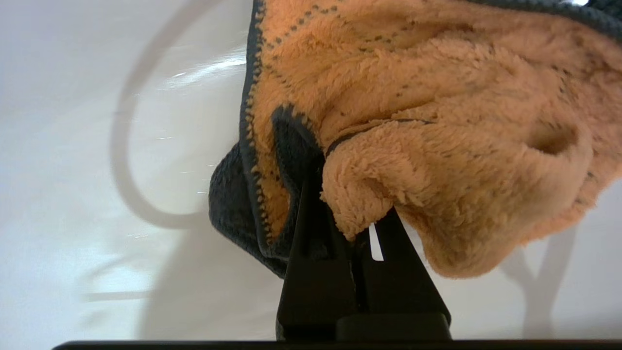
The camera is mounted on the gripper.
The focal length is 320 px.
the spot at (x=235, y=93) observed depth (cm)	14.4
